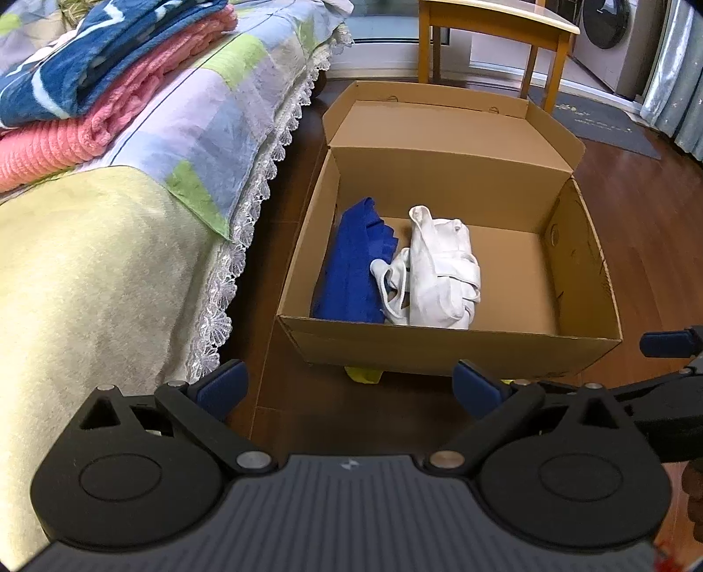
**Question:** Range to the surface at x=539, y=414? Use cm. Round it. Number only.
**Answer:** 8

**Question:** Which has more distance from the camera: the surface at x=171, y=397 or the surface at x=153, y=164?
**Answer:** surface at x=153, y=164

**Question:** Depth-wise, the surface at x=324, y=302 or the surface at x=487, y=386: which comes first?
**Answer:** surface at x=487, y=386

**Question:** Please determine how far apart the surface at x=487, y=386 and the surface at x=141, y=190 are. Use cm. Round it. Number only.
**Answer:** 35

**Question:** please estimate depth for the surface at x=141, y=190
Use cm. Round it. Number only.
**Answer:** 28

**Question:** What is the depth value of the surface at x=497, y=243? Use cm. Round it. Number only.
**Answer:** 44

